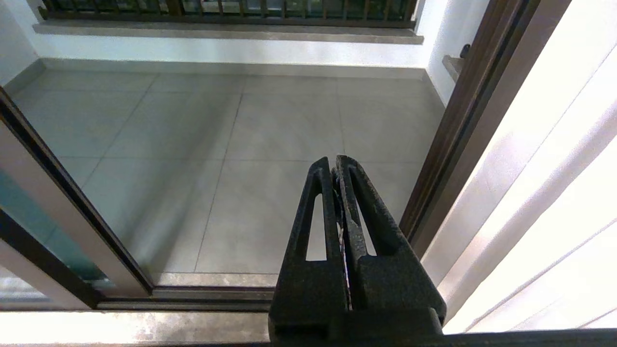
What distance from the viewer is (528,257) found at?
16.93 inches

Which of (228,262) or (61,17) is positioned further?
(61,17)

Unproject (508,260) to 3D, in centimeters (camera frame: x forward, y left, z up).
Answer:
(46.3, -30.0, -13.1)

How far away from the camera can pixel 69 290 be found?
3.096 feet

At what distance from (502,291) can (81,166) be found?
173.7 cm

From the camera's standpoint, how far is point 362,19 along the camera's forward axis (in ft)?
6.26

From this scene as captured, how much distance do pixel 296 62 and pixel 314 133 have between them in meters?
0.63

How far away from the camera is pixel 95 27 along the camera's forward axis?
77.45 inches

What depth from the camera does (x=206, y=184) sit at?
142.5 cm

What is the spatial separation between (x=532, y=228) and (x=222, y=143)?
1.41m

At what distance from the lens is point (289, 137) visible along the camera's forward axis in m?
1.63

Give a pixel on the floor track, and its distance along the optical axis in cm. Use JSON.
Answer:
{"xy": [212, 294], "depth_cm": 108.8}

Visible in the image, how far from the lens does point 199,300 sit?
1077mm

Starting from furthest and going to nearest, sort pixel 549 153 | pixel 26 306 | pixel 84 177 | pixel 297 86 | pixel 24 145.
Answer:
pixel 297 86, pixel 84 177, pixel 26 306, pixel 24 145, pixel 549 153

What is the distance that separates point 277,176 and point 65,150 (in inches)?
42.83

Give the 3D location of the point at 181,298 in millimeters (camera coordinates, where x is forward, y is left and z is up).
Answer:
(1082, 442, -436)

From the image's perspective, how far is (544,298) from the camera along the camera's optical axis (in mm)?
426

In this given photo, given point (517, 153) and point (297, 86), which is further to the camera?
point (297, 86)
